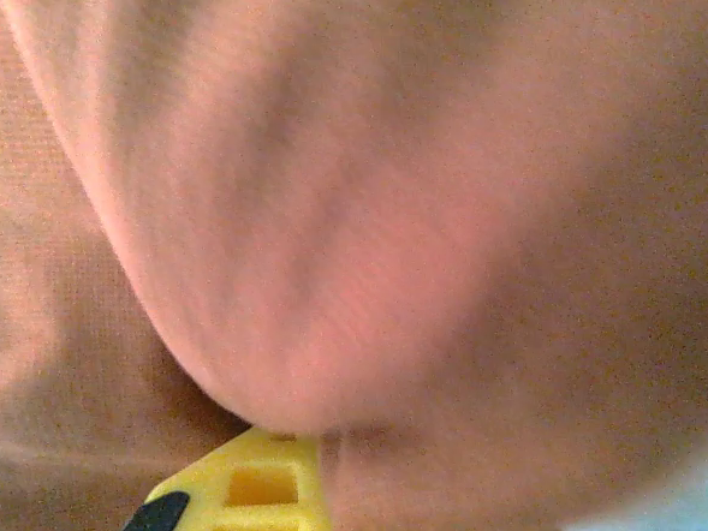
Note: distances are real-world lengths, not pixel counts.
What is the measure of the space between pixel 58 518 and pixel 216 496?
0.069 meters

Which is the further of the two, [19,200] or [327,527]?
[19,200]

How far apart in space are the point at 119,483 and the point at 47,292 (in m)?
0.046

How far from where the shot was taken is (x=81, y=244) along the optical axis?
9.2 cm

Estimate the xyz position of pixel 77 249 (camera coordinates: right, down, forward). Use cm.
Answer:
(-5.5, -0.3, 9.3)

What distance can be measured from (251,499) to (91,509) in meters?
0.060

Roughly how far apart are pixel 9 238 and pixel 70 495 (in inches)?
2.36

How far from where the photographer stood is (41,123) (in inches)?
3.35

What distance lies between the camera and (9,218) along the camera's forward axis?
9.1 centimetres

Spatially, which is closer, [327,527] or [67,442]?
[327,527]

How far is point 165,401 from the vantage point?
98 millimetres

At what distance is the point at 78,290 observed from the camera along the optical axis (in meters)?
0.093

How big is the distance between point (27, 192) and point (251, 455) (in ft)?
0.216

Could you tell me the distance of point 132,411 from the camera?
0.320 ft

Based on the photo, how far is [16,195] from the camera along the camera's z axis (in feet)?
0.291

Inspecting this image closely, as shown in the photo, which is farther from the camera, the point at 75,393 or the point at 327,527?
the point at 75,393

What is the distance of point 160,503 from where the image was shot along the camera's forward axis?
0.061 m

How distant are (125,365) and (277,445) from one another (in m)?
0.039

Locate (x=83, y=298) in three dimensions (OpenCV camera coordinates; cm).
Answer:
(-5.5, 0.7, 9.4)

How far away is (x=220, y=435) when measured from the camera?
103 mm

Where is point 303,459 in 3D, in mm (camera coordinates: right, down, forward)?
(-8, 31, 74)
